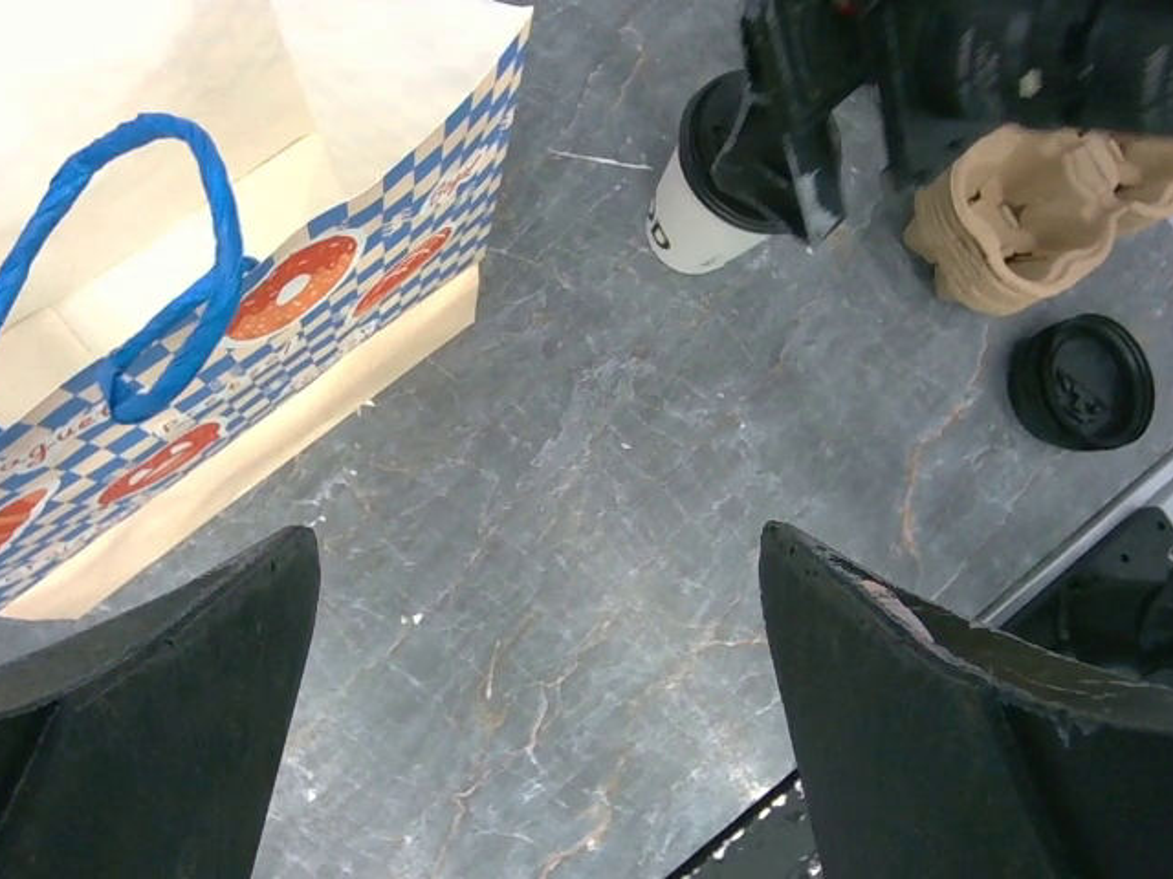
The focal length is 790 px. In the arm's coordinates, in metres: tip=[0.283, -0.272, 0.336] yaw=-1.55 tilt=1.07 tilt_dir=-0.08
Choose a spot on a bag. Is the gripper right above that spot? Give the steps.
Bag: pixel (120, 453)
Going straight down, the gripper lands at: (439, 572)
Offset right in the picture ≈ -0.112 m
Offset up in the picture ≈ 0.033 m
Picture right, in the arm's axes = (cos(yaw), sin(yaw)) = (cos(-1.55), sin(-1.55)) = (0.021, -1.000)
Picture up, in the arm's axes = (-sin(yaw), cos(yaw)) = (1.000, 0.021)
Move = offset right · picture right + offset up · picture up = -0.112 · (0.021, -1.000) + 0.033 · (1.000, 0.021) = (0.031, 0.113) m
New position = tip + move = (0.283, -0.272) + (0.031, 0.113) = (0.314, -0.159) m
Distance to move = √(0.031² + 0.113²) = 0.117 m
Lined up (within 0.02 m)? 0.117 ≥ 0.02, so no
